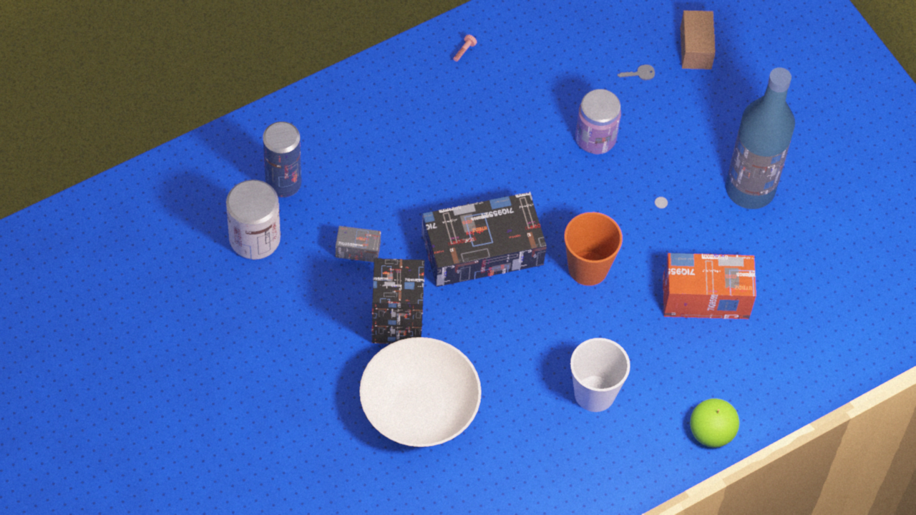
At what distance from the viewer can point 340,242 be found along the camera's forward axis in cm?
365.1

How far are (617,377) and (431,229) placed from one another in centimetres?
34.4

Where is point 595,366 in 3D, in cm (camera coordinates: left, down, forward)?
(-19.4, 15.4, 357.9)

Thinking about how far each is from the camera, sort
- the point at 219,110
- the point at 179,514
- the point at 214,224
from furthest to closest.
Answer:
the point at 219,110, the point at 214,224, the point at 179,514

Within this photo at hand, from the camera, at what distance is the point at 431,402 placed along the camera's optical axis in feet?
11.71

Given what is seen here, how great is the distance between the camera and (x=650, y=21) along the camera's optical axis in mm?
3902

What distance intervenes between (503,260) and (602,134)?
252mm

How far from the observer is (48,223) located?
369.1cm

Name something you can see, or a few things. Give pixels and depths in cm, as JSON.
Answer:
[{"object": "cup", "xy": [591, 247], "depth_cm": 368.7}, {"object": "bottle", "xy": [761, 145], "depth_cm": 359.1}]

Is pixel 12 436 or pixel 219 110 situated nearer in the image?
pixel 12 436

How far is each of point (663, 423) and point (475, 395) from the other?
271 millimetres

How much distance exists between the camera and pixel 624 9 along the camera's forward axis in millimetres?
3911

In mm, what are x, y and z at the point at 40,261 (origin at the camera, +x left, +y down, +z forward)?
(604, 6, 3660)

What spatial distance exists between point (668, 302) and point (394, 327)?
1.289 feet

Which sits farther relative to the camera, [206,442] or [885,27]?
[885,27]

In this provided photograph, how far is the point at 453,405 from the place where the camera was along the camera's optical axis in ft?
11.70

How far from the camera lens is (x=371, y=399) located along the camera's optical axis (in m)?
3.54

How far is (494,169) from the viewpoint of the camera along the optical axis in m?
3.76
